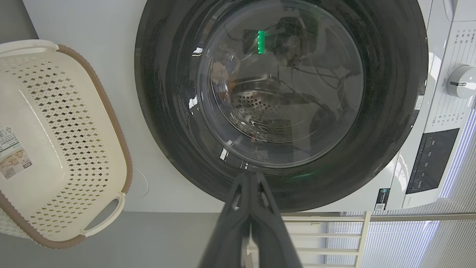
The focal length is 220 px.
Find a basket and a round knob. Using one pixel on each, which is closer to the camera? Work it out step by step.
Basket: at (47, 166), depth ≈ 41.1 cm
Round knob: at (465, 80), depth ≈ 33.8 cm
Compare the depths: 33.8 < 41.1
Closer to the camera: round knob
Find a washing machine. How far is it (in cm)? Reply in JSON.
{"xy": [269, 75], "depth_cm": 39.7}
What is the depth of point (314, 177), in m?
0.416
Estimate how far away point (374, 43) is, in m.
0.315
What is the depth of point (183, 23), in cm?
32.5
